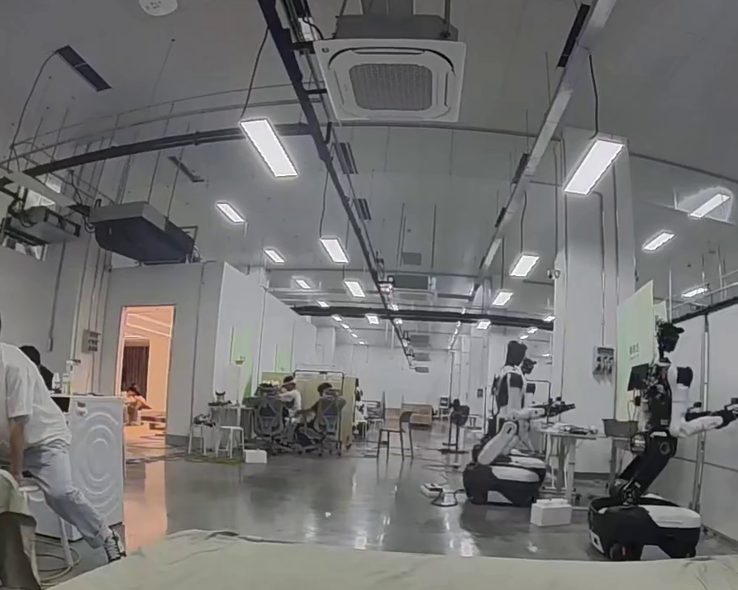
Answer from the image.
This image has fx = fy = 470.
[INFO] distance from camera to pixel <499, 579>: 0.93 metres
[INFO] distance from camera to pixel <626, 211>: 6.44 metres
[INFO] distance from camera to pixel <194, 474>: 4.94 metres
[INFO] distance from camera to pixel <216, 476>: 4.98 metres
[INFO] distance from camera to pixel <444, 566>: 1.02 metres
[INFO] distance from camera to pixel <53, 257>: 6.95 metres
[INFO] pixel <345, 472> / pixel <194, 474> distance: 1.89 metres
